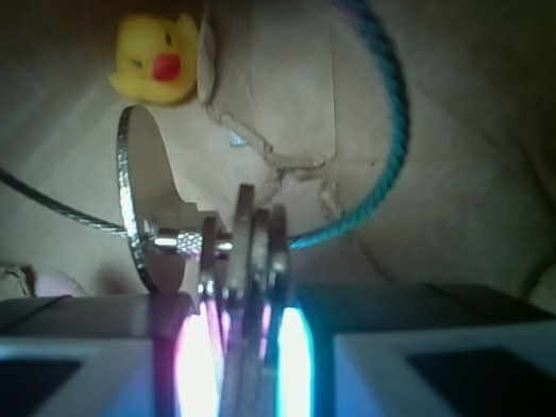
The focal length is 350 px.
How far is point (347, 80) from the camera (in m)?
0.125
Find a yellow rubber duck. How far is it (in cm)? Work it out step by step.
Location: (155, 72)
Endpoints: (151, 101), (156, 17)
Span in the image = √((156 − 151)² + (101 − 17)²) = 84 px
Actual span ≈ 2.8 cm
Depth = focal length × actual span / span in the image = 350 × 2.8 / 84 = 11.7 cm
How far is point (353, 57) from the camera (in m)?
0.125
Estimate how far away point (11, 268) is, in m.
0.131
